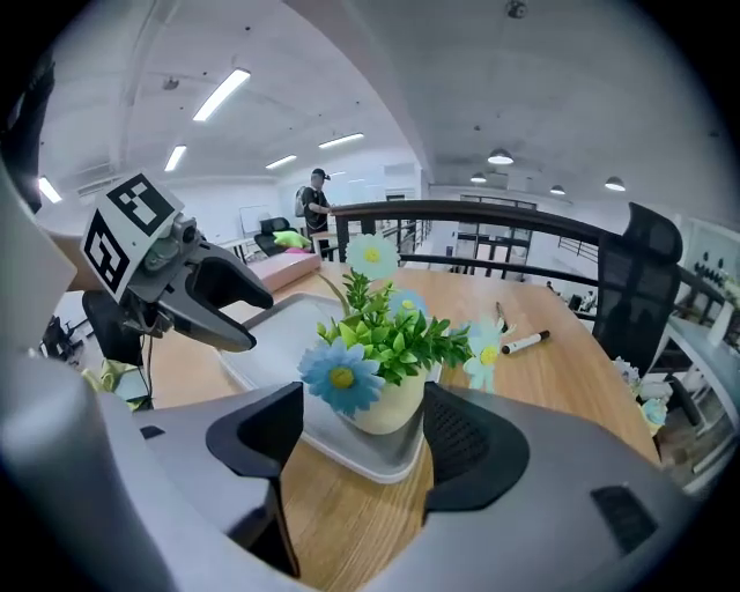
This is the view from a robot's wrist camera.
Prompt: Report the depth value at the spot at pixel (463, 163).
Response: 461.1 centimeters

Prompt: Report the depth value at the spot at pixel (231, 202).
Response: 439.2 centimeters

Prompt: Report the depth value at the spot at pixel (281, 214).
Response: 574.8 centimeters

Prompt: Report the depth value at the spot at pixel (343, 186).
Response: 479.3 centimeters

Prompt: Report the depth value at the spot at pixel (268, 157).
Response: 459.4 centimeters

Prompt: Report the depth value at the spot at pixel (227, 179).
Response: 397.1 centimeters

